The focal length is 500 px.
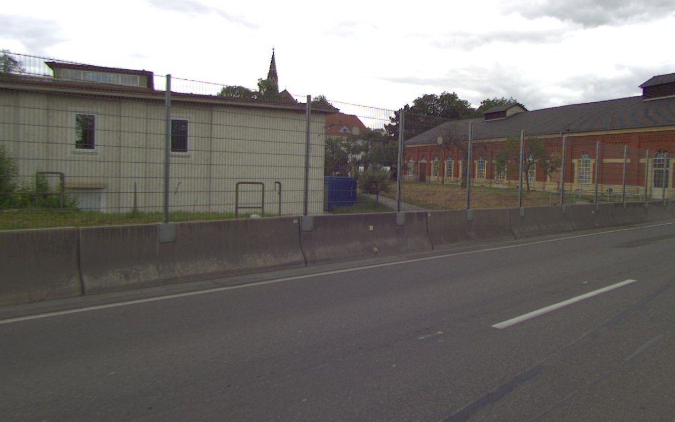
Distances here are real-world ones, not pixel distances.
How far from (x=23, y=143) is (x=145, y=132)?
4481mm

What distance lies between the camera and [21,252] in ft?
20.3

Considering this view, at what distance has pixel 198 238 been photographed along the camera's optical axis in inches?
301

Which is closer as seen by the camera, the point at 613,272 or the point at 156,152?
the point at 613,272

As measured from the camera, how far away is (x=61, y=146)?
20.6 m

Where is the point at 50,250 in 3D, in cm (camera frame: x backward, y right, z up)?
(-639, -355, -47)

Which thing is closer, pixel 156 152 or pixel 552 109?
pixel 156 152

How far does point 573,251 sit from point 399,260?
428cm

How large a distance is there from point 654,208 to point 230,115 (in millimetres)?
18593

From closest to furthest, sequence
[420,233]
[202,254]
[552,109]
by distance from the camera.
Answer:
[202,254], [420,233], [552,109]

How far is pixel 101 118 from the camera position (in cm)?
2104

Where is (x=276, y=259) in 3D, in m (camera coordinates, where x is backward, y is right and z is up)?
(-8.39, -1.00, -0.77)

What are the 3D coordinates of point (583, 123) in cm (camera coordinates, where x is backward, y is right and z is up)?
(-4090, 2053, 705)

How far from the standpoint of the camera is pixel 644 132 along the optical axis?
115ft

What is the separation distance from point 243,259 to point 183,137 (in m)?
15.6

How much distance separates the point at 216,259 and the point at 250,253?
24.2 inches

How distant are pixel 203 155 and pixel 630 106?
35450 millimetres

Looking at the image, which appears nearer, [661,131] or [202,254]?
[202,254]

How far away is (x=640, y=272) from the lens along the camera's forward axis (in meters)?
8.29

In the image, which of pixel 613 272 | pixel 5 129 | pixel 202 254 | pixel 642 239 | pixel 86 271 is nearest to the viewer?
pixel 86 271

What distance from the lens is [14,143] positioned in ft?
65.8

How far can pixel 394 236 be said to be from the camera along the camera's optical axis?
1041 centimetres

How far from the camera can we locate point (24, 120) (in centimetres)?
1999
